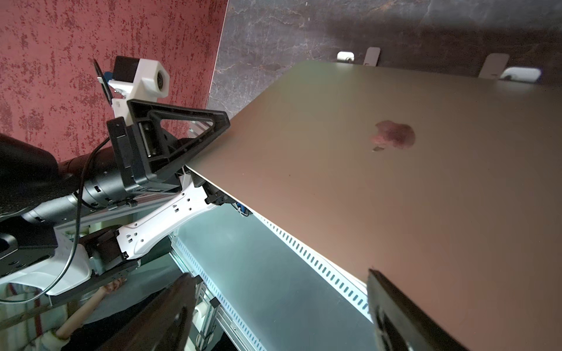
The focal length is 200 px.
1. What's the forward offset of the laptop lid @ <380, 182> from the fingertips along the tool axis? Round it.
0.06 metres
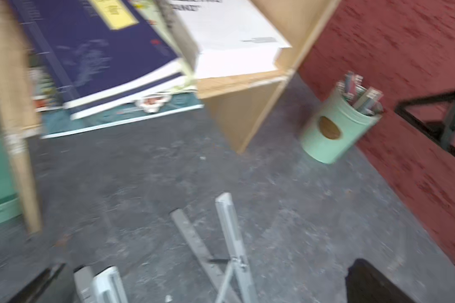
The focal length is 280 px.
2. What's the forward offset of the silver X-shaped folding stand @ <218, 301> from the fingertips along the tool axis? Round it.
0.14 metres
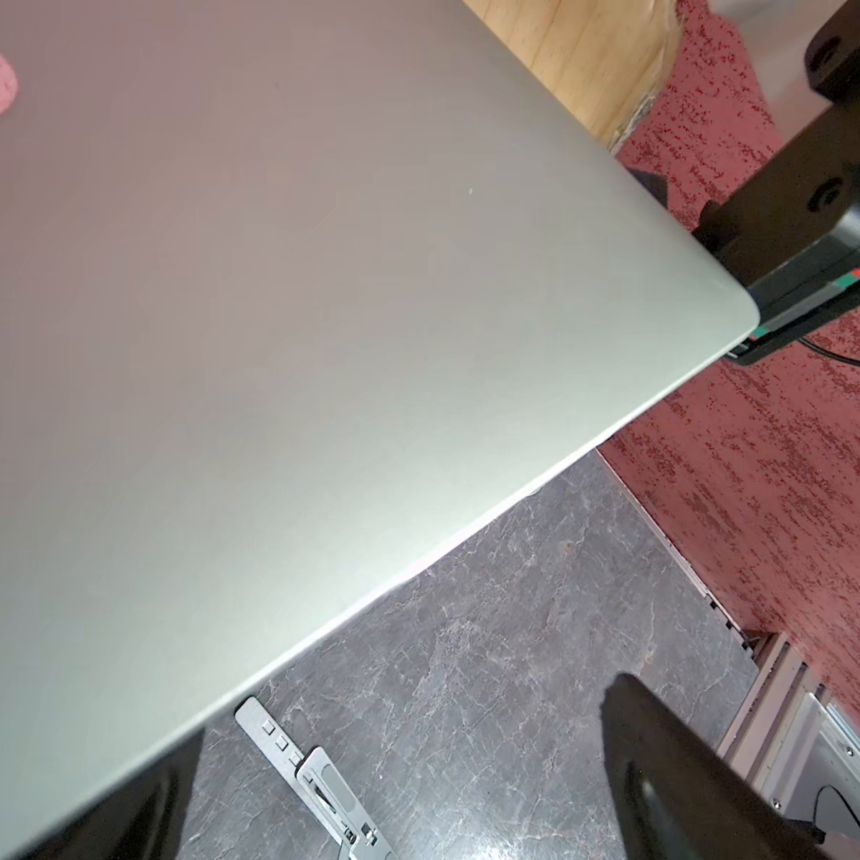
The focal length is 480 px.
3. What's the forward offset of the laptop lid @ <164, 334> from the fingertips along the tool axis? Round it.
0.02 metres
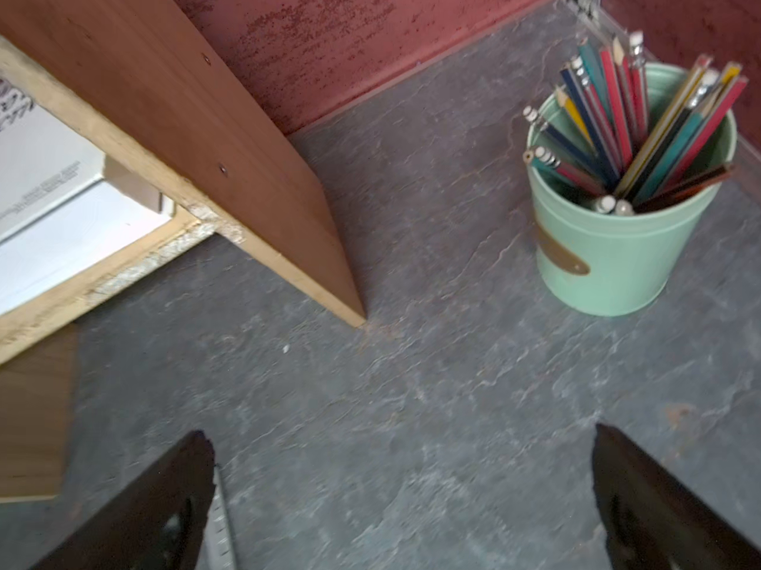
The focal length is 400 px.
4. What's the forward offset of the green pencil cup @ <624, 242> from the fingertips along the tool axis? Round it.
0.13 metres
